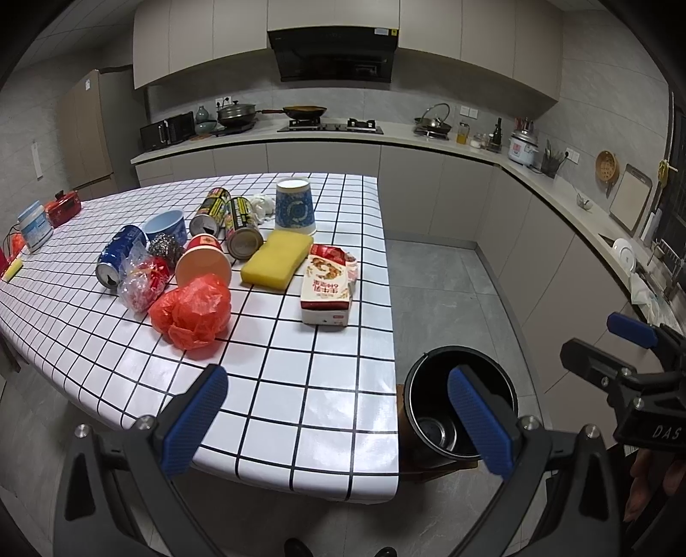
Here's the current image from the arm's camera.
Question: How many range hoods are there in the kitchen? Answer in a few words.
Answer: Just one.

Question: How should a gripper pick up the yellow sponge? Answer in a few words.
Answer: Squeeze it gently across its narrow sides.

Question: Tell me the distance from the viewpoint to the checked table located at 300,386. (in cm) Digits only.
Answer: 23

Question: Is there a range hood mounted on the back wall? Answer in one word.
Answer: Yes

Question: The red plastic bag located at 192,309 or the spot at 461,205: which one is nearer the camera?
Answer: red plastic bag located at 192,309

